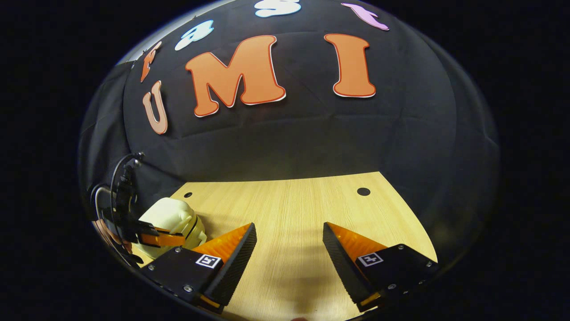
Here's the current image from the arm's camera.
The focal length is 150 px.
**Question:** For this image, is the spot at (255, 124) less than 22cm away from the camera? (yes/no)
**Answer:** no

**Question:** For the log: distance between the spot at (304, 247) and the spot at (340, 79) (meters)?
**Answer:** 0.573

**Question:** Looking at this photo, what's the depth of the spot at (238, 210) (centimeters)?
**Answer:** 51.8

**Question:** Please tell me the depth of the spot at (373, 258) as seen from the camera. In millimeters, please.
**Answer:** 64

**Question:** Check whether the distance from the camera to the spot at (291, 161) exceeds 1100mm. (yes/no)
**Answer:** no

